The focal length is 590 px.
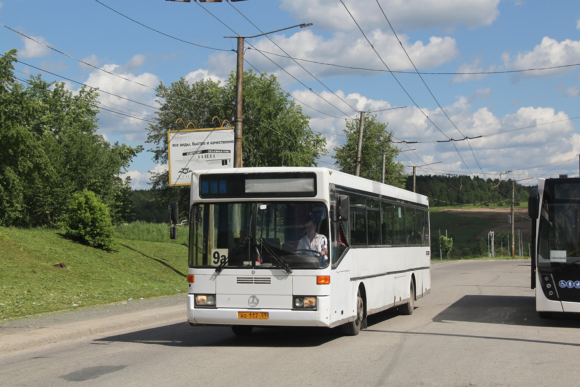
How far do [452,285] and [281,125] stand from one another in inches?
1118

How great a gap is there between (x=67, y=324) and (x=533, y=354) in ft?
28.3

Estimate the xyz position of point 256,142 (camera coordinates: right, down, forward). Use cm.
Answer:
(-295, -446, 5228)

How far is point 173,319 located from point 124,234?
86.0 feet

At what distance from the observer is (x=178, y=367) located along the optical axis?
7.91 meters

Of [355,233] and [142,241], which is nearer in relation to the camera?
[355,233]

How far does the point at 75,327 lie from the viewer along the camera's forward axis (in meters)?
11.4

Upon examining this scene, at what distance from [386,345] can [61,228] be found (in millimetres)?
27028

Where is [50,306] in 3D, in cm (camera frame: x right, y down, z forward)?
(-589, 279, 1459)

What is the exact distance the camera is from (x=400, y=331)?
11680 mm

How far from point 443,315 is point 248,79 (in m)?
41.0

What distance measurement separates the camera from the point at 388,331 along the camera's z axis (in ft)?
38.5

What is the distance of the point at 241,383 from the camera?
6.83m

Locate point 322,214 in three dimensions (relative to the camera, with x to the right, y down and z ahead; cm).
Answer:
(52, 33, 941)

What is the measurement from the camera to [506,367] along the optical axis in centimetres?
790

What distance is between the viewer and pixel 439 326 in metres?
12.6

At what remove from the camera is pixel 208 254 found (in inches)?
380

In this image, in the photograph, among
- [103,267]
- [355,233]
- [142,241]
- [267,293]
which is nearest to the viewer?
[267,293]

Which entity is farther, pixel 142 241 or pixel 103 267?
pixel 142 241

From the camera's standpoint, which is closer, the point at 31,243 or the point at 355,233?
the point at 355,233

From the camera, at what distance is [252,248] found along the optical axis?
9.37 metres

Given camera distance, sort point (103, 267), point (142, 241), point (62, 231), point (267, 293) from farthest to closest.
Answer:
1. point (142, 241)
2. point (62, 231)
3. point (103, 267)
4. point (267, 293)

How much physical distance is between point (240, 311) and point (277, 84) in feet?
148
